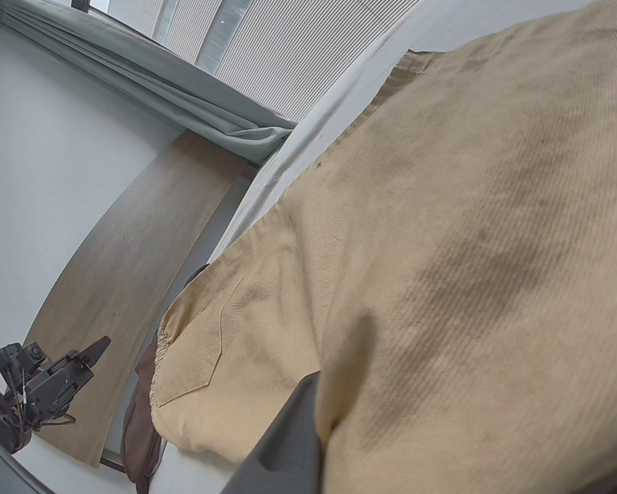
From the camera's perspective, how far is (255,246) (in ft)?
1.059

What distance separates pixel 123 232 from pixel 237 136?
2.148ft

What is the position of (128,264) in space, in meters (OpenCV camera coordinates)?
(-0.682, 0.067, 0.836)

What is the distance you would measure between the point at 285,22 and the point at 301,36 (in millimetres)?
95

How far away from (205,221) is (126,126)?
686mm

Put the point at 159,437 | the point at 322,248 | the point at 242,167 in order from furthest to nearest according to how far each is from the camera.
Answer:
the point at 242,167 → the point at 159,437 → the point at 322,248

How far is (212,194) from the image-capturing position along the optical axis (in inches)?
44.98

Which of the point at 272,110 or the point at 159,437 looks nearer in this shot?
the point at 159,437

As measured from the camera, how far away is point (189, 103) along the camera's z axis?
1029 millimetres

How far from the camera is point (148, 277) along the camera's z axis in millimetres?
859

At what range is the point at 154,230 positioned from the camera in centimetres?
94.0

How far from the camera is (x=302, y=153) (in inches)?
17.44

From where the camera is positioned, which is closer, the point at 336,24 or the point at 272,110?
the point at 336,24

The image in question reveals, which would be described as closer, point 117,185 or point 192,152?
point 117,185

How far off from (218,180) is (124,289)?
66.2cm

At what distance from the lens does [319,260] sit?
0.185m

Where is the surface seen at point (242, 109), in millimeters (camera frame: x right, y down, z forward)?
(-316, -634, 1062)

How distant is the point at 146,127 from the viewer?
1.104 m

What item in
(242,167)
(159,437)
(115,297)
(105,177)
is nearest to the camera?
(159,437)

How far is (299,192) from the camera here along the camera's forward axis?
26.9 centimetres

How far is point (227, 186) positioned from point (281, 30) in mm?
757

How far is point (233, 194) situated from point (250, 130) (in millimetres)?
319

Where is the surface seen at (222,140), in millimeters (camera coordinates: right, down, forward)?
(-419, -508, 1123)
